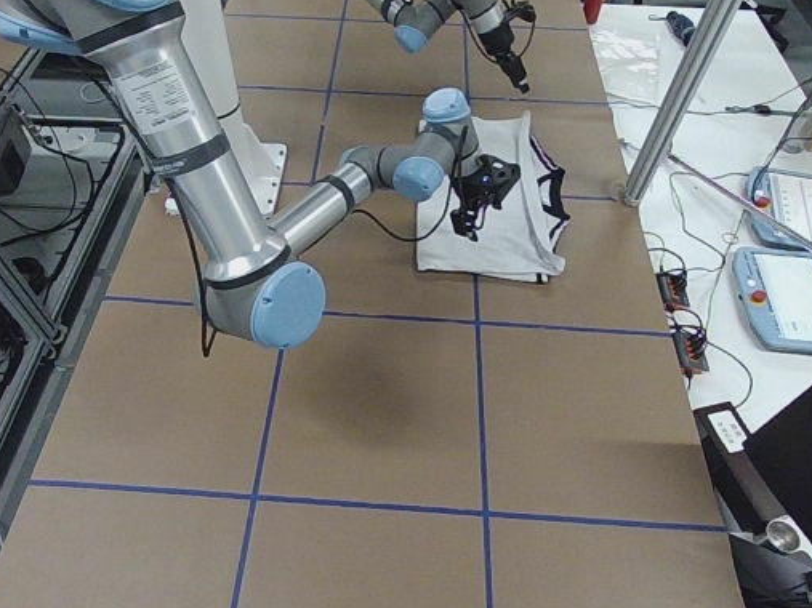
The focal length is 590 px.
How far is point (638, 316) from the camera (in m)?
1.247
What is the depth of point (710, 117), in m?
1.819
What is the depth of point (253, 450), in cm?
107.6
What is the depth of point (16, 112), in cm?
183.6
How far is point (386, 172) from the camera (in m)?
1.021
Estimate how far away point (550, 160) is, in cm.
153.4
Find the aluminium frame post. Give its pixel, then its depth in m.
(707, 53), 1.116 m
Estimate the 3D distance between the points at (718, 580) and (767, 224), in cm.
97.4
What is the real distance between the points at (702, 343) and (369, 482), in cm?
80.4
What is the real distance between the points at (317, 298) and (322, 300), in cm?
1.0
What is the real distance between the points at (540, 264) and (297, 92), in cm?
89.3
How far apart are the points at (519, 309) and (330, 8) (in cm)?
134.2
